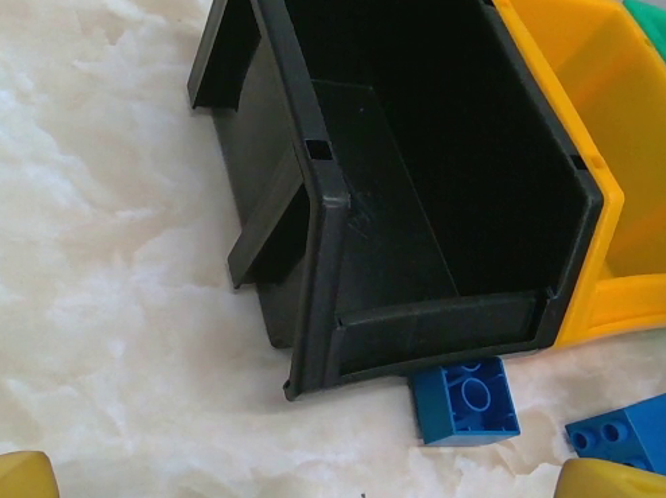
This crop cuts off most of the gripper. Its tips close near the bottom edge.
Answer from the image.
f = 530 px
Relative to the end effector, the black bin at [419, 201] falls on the right.
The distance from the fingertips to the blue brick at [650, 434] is 19 centimetres.
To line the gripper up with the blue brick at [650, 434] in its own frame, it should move 14 centimetres to the right and 8 centimetres down.
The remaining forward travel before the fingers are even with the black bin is 19 centimetres.
